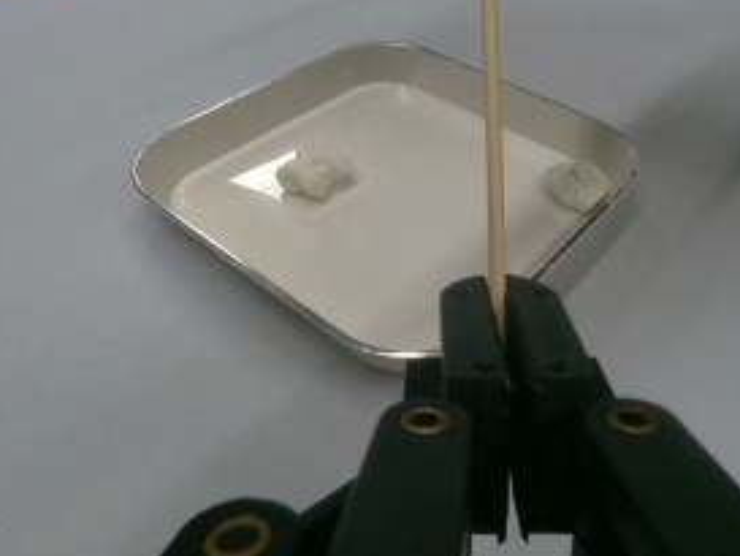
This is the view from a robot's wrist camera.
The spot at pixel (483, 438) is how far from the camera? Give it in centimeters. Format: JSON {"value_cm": 7.5}
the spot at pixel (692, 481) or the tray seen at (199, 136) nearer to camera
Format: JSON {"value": "spot at pixel (692, 481)"}
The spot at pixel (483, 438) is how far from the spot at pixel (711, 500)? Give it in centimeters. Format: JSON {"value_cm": 2.9}
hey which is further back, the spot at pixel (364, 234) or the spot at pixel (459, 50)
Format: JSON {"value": "spot at pixel (459, 50)"}
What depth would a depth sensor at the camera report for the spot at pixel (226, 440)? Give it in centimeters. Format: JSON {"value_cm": 16.3}
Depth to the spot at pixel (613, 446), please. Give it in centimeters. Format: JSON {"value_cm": 6.1}
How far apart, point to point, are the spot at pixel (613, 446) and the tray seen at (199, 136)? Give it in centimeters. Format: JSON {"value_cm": 21.7}
